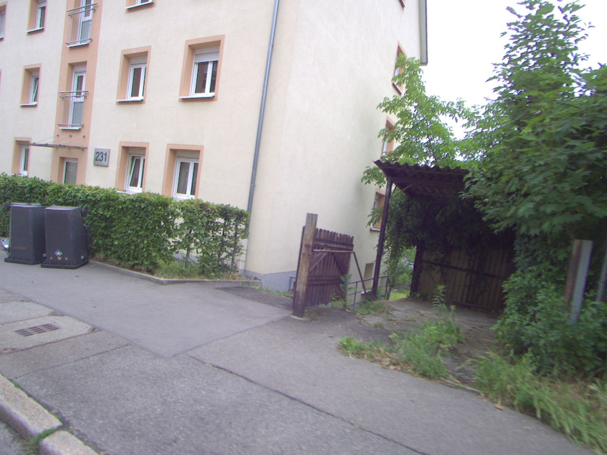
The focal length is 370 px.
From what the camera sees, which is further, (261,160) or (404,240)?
(404,240)

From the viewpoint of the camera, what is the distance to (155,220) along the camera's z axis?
6.18 metres

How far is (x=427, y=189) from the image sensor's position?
8.54 meters

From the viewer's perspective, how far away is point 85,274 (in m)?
6.14

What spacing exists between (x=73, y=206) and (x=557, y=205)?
781 cm

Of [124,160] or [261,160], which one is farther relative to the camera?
[124,160]

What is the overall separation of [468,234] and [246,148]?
5509 mm

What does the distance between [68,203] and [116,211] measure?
169 centimetres

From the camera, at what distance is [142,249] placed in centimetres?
634

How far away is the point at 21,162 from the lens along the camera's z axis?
14.5m

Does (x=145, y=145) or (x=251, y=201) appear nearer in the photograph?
(x=251, y=201)

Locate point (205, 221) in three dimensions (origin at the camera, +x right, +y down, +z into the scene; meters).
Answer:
(-1.88, -0.11, 7.11)

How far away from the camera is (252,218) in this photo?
8.56 meters

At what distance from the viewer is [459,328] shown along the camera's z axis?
5861 millimetres

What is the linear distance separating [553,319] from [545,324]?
14cm

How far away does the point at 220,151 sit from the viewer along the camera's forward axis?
360 inches

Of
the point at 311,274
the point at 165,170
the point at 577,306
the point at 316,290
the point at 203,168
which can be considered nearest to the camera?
the point at 577,306

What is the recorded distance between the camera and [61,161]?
1278 cm

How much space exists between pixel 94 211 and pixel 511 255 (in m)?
9.82

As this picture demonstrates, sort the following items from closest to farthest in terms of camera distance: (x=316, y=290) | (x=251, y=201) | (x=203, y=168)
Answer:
1. (x=316, y=290)
2. (x=251, y=201)
3. (x=203, y=168)

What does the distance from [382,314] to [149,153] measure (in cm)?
769

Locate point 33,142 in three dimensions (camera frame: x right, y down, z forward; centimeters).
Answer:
(-990, -301, 1358)

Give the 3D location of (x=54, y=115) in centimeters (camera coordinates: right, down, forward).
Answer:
(-872, -377, 1297)
